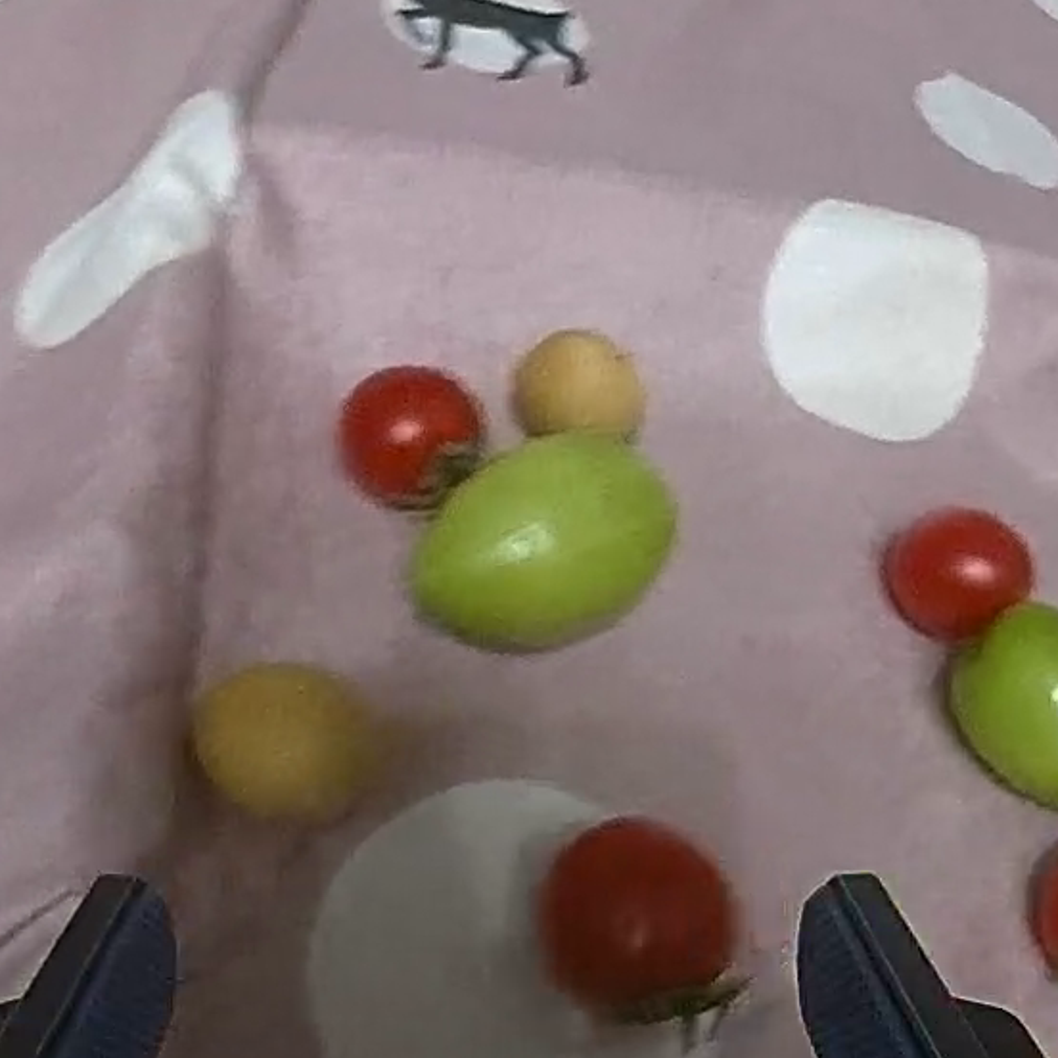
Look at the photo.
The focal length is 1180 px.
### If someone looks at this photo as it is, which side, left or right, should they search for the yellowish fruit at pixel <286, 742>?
Left.

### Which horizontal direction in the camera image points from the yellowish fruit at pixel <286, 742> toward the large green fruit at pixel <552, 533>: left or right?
Right.

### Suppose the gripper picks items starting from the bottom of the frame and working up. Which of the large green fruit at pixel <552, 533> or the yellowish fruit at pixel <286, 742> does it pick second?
The large green fruit.

